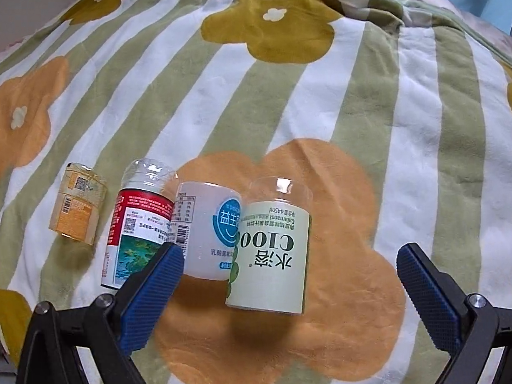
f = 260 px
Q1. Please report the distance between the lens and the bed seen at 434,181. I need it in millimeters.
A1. I'd estimate 264 mm.

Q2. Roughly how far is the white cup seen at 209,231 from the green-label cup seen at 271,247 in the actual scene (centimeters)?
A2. Somewhere around 5.2 cm.

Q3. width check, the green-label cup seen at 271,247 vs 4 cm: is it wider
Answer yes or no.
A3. yes

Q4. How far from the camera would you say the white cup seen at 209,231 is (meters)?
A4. I'd say 0.192 m.

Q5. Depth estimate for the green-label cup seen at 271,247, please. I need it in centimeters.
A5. Depth: 17.9 cm.

